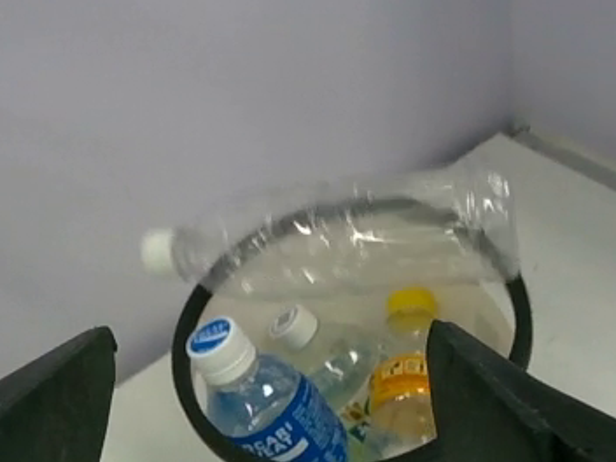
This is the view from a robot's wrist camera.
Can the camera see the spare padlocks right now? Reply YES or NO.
NO

Find the distance between the spot at pixel <380, 37> and the camera.
70.9 centimetres

Compute the norm of the vector from the spot at pixel <107, 261> to the spot at pixel <422, 237>.
34.3 centimetres

What's nearer the camera in this picture, the spot at pixel <338, 133> or the blue-labelled bottle? Don't guess: give skip if it isn't shown.
the blue-labelled bottle

